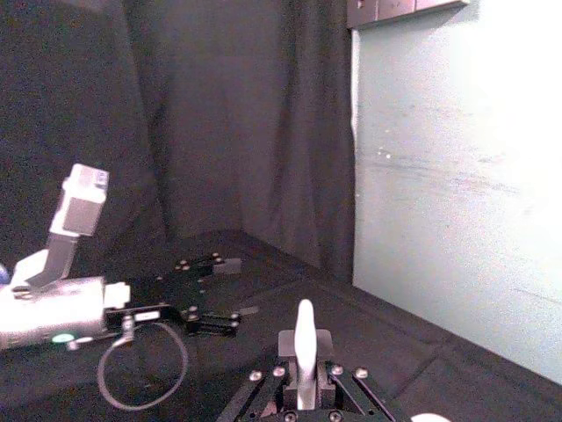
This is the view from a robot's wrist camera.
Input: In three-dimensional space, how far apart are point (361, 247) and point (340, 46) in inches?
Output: About 20.8 inches
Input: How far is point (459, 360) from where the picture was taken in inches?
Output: About 16.7 inches
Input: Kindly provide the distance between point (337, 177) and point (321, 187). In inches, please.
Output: About 2.0 inches
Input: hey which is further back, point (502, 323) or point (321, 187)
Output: Point (321, 187)
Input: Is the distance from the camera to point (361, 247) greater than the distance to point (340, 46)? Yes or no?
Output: Yes
